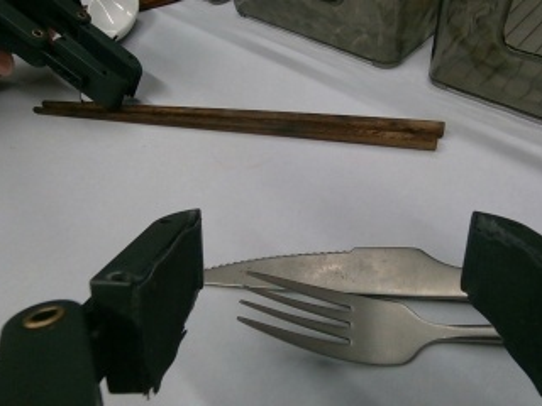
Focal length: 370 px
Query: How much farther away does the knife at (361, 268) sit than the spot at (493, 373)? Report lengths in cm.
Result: by 3.1 centimeters
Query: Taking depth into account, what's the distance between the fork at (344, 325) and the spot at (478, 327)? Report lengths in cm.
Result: About 4.4 centimeters, straight-line.
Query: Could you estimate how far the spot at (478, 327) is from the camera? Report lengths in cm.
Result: About 11.6 centimeters.
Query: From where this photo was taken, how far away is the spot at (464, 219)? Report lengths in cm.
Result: The depth is 14.4 centimeters.
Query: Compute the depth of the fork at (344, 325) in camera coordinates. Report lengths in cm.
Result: 12.8 centimeters or so.
